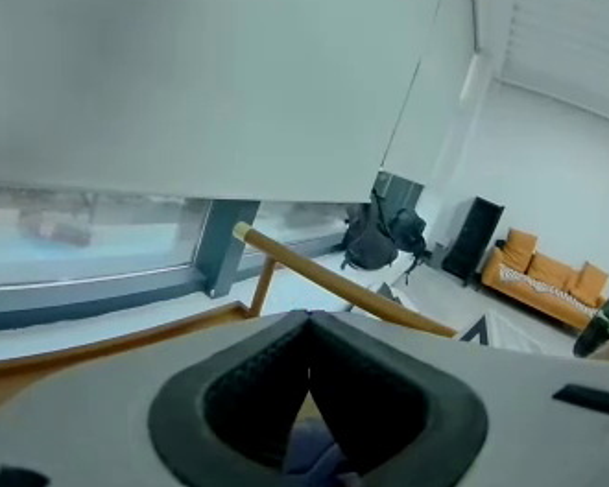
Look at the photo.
In terms of distance to the camera, which is greater: point 238,190 or point 417,95? Answer in a sentence.
Answer:
In this photo, of point 238,190 and point 417,95, the more distant one is point 417,95.
what is distance of point 508,135 to the camera
Round it. Answer in a sentence.
Answer:
In this image, the depth of point 508,135 is roughly 10 ft.
Quick one: point 403,264 nearer the lens than point 246,141?
Answer:
No.
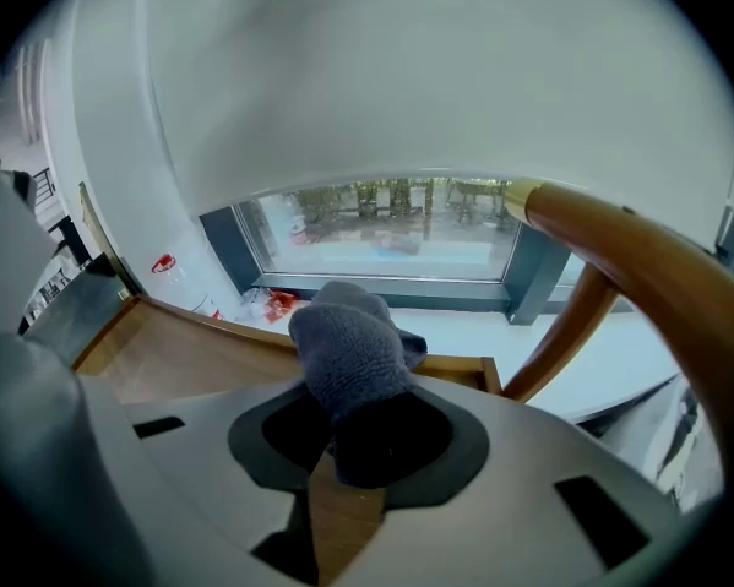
In terms of distance to the camera, which is greater: point 202,270 or point 384,360? Answer in a sentence.
Answer:
In this photo, of point 202,270 and point 384,360, the more distant one is point 202,270.
what is distance of point 288,183 to the camera
Round it. Answer in a sentence.
Answer:
In this image, the depth of point 288,183 is roughly 1 ft.
Quick one: point 462,161 nearer the lens than point 240,217?
Answer:
Yes.
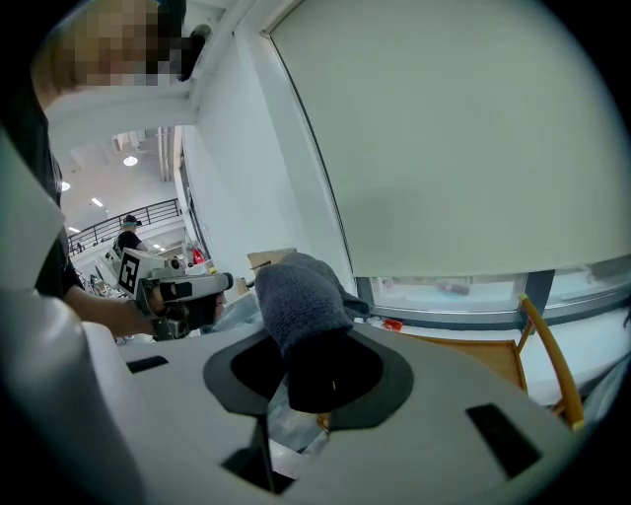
In terms of distance to the camera, which is greater: point 292,247 or point 378,197? Answer in a sentence.
Answer:
In this photo, of point 292,247 and point 378,197, the more distant one is point 292,247.
what is distance of point 299,123 to the camera
Round it. Answer in a sentence.
Answer:
In this image, the depth of point 299,123 is roughly 2 ft.
Quick one: point 321,314 nearer the lens than point 337,121?
Answer:
Yes.
